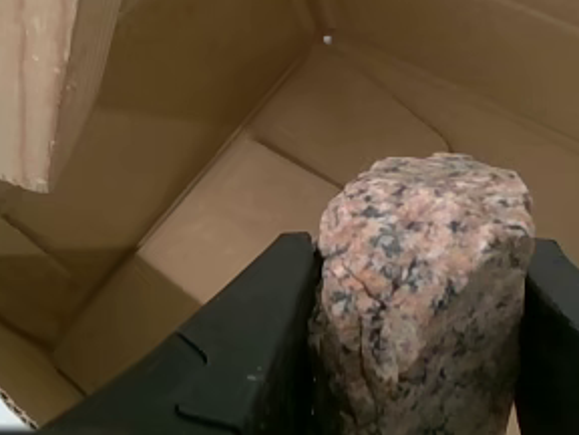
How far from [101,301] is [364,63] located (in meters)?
0.157

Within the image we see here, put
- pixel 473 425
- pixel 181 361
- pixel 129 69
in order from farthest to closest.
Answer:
pixel 129 69
pixel 473 425
pixel 181 361

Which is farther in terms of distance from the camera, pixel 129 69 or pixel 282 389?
pixel 129 69

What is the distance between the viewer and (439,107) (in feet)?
1.109

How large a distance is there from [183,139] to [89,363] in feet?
0.321

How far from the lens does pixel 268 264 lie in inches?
3.77

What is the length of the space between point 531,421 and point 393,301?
0.022 metres

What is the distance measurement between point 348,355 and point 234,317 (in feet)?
0.050

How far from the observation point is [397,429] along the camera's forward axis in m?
0.090

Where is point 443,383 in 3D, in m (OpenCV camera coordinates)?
(0.018, 0.019, 0.090)

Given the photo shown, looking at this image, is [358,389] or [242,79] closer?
[358,389]

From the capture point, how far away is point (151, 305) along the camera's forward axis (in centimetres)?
33.1

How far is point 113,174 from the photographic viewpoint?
1.030ft

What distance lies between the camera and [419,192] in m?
0.094

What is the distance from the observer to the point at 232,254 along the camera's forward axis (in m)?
0.330

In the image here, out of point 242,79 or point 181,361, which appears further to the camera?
point 242,79

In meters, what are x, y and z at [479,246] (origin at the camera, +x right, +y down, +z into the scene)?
(0.021, 0.003, 0.085)

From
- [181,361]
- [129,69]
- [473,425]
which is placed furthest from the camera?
[129,69]

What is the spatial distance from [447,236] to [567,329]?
0.053ft

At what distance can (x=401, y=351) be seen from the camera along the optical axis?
0.085 m

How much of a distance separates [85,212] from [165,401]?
25.8 centimetres

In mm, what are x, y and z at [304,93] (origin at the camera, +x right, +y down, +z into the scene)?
(7, -57, 359)

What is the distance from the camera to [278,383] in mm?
74
